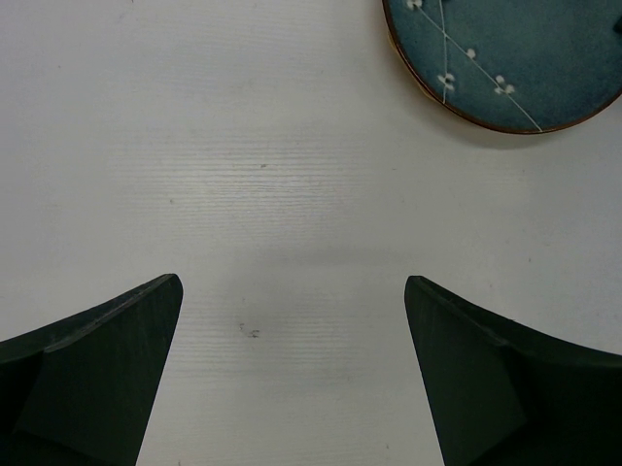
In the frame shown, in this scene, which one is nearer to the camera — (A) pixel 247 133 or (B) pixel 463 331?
(B) pixel 463 331

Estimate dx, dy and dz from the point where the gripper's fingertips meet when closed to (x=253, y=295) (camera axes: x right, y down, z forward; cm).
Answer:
(-3.6, 2.7, 14.5)

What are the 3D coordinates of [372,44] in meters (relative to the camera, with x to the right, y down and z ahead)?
(0.052, -0.153, 0.297)

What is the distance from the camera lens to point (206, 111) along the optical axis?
28.8cm

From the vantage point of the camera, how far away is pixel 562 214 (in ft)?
1.03

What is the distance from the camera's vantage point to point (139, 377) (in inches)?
4.44

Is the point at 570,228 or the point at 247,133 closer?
the point at 247,133

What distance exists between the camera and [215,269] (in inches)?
11.46

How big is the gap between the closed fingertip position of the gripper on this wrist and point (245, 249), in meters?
0.15

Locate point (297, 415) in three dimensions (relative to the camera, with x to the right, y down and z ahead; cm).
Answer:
(-0.7, 13.9, 29.9)

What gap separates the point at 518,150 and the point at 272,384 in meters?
0.27

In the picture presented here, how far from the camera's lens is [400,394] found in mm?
305

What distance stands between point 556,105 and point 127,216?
1.089ft

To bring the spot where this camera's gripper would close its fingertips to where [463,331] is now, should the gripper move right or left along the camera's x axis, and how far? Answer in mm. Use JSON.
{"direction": "right", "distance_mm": 45}

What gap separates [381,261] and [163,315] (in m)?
0.20

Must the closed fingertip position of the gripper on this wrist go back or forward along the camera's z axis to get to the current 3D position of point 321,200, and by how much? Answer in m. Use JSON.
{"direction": "forward", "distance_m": 0.147}

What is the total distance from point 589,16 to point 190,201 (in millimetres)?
336

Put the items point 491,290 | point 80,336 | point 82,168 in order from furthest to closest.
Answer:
point 491,290 > point 82,168 > point 80,336

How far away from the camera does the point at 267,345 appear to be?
0.971ft

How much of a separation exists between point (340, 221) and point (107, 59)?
21.4 centimetres

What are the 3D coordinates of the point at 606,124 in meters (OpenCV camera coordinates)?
(0.251, -0.096, 0.314)

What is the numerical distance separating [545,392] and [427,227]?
0.25 meters

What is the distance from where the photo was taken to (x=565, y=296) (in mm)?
315

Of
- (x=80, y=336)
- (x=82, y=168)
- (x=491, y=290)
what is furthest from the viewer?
(x=491, y=290)

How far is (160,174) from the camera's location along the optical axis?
0.29 meters

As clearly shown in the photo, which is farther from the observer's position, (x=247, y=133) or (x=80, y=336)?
(x=247, y=133)

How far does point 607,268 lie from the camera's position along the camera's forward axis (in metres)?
0.32
